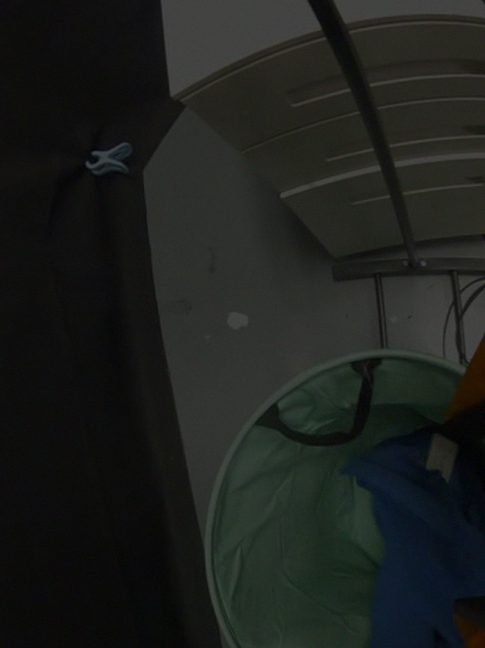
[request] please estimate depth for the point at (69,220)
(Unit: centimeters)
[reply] 92.5 centimetres.
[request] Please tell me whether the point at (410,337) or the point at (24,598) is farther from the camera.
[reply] The point at (410,337).
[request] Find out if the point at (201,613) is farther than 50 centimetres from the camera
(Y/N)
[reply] Y.
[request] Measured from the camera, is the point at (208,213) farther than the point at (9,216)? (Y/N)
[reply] Y.
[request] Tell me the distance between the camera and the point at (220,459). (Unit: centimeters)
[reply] 99.5 centimetres.
